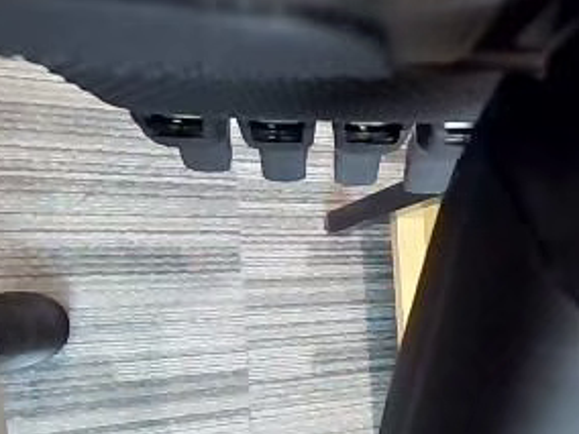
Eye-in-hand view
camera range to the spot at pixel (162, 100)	0.072 m.
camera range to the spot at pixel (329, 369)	0.636 m.
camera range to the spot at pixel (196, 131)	0.103 m.
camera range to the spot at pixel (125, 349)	0.565 m.
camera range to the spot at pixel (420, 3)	0.047 m.
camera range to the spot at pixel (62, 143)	0.563 m.
